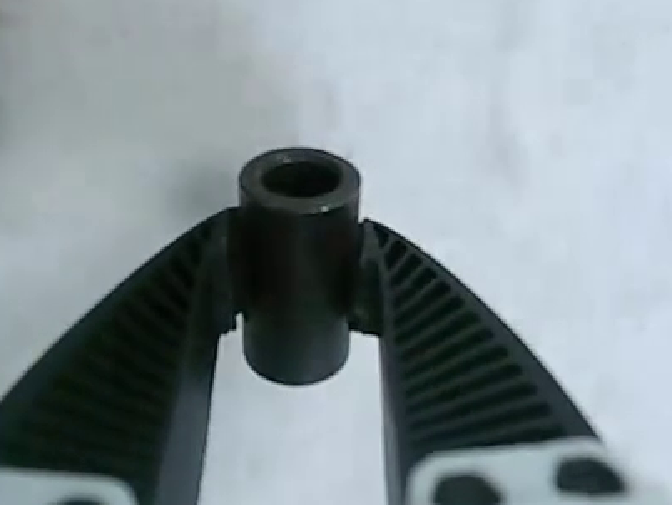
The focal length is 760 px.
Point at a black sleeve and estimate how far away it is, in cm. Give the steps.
Location: (298, 291)
Edge pixels: (280, 382), (307, 150)
Size in the image = √((307 − 280)² + (382 − 150)²) = 234 px
Actual size ≈ 4.0 cm
Depth = focal length × actual size / size in the image = 760 × 4.0 / 234 = 13.0 cm
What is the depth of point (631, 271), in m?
0.152
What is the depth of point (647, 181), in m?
0.147
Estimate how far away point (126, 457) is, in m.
0.083
